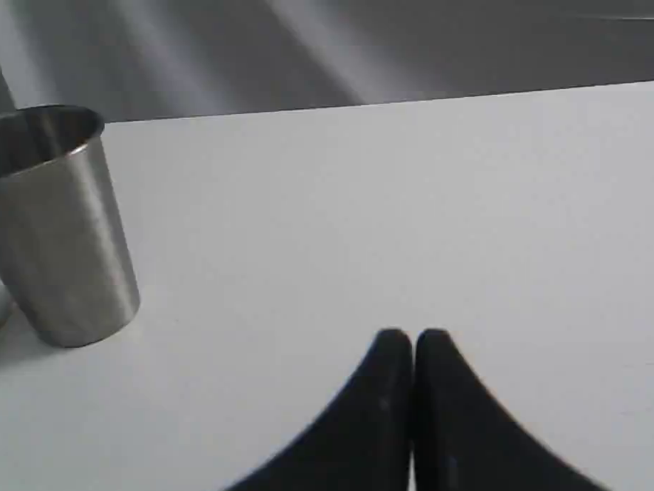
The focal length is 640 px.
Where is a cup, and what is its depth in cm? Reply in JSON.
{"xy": [31, 182], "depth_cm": 30.4}
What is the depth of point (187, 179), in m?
0.544
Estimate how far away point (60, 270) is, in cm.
33.8
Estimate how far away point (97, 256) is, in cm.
34.9
